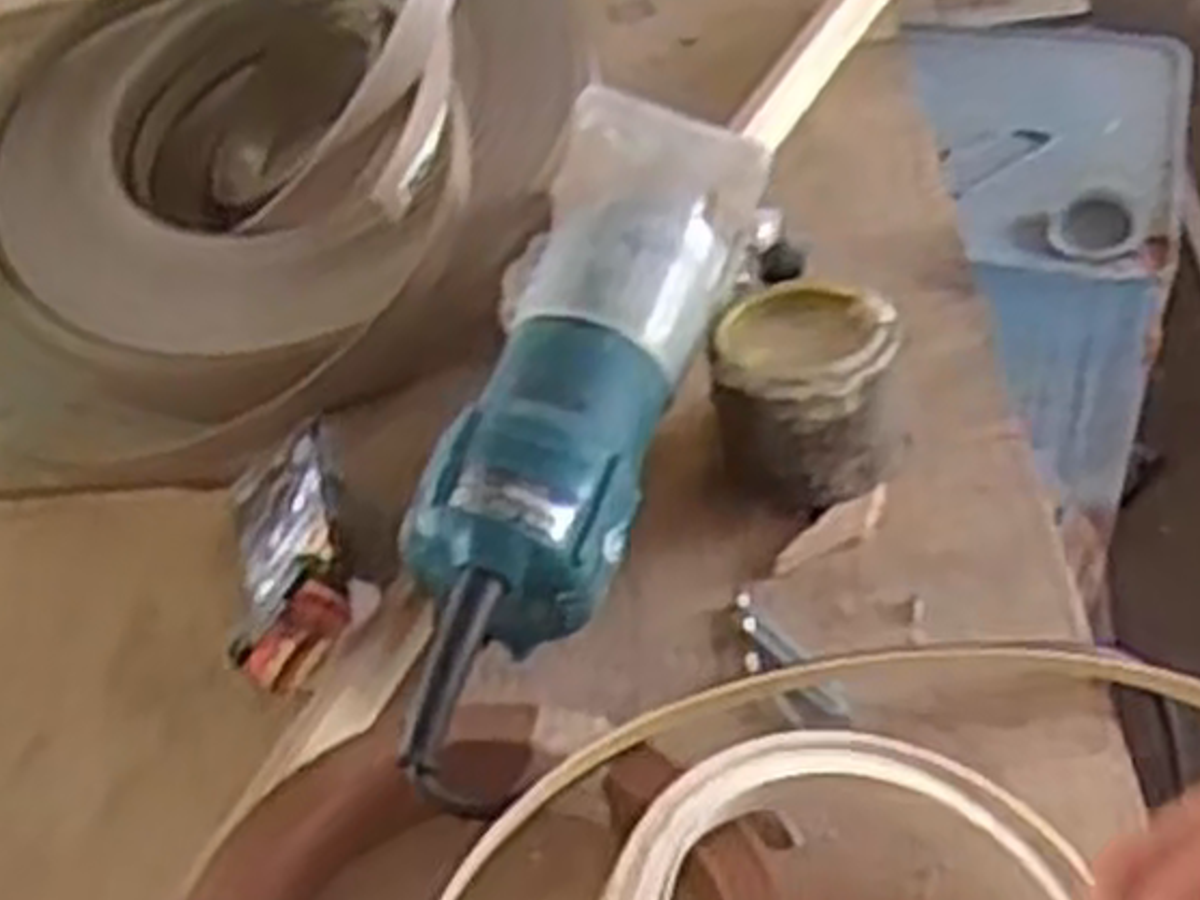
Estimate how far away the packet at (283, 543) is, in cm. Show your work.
Opposite edges: (298, 431), (289, 687)
Physical span ≈ 10.0 cm
Apparent span = sqrt((298 - 289)^2 + (687 - 431)^2) = 256 px
Focal length ≈ 1690 px
Distance from the camera = focal length * physical span / apparent span = 1690 * 10.0 / 256 = 66.0 cm
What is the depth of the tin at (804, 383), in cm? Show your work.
Opposite edges: (804, 279), (804, 514)
Physical span ≈ 9.4 cm
Apparent span = 514 - 279 = 235 px
Distance from the camera = focal length * physical span / apparent span = 1690 * 9.4 / 235 = 67.6 cm
